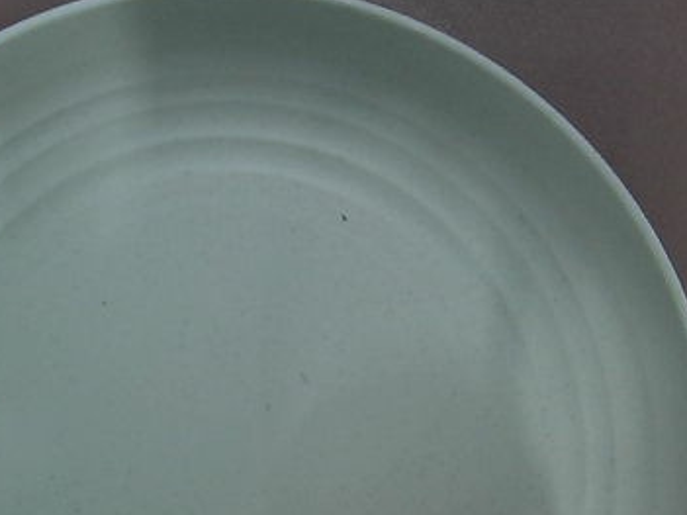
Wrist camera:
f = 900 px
### Depth to the spot at (83, 273), please. Measure in centimetres. Just the number.
22.8

### Depth to the spot at (20, 263), please. Measure in centimetres. Just the number.
22.5

### Depth to the spot at (271, 230), please. Measure in centimetres. Just the number.
23.3

### Depth to the spot at (204, 96), please. Measure in centimetres. Just the number.
22.9

### Depth to the spot at (229, 376), please. Measure in centimetres. Just the number.
23.0

### Depth to the spot at (310, 200), please. Measure in centimetres. Just the number.
23.4

### If you measured straight from the spot at (20, 263) to the spot at (229, 376) with a ruler, what would you get, in centimetres? Just the number.
6.1

